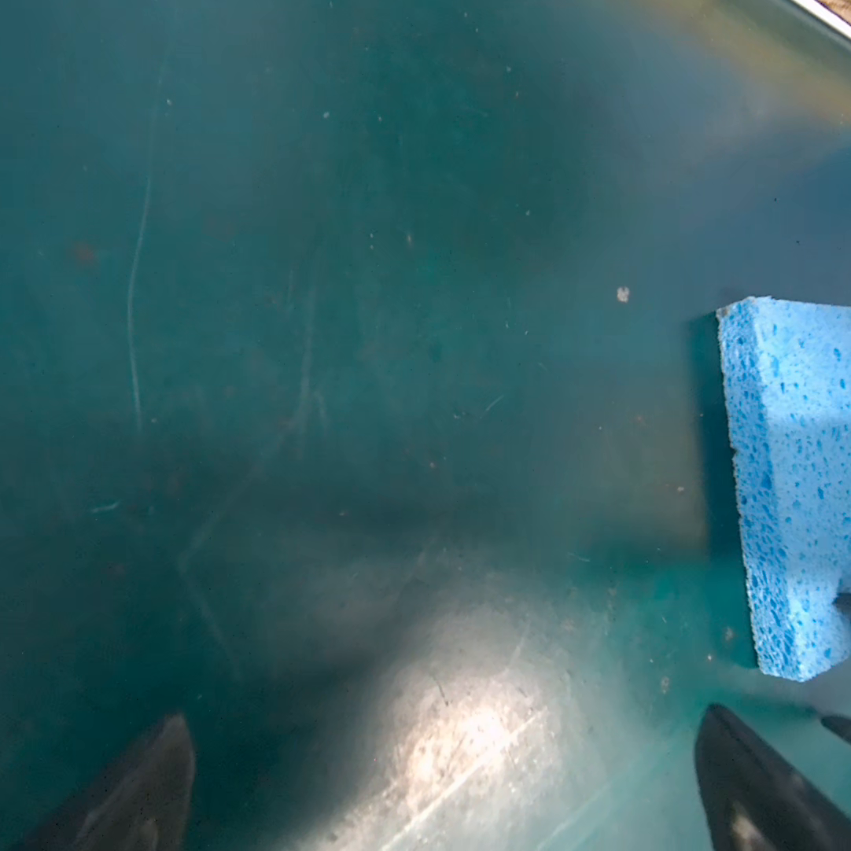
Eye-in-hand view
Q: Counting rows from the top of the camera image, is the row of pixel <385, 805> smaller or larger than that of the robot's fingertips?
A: The row number is larger for pixel <385, 805>.
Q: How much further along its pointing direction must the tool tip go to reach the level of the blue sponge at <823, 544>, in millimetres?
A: About 77 millimetres along the axis.
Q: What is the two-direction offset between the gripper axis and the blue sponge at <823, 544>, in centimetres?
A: You'd move 12.7 centimetres to the right and 2.3 centimetres down.
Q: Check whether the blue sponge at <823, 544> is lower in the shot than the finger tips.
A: No.
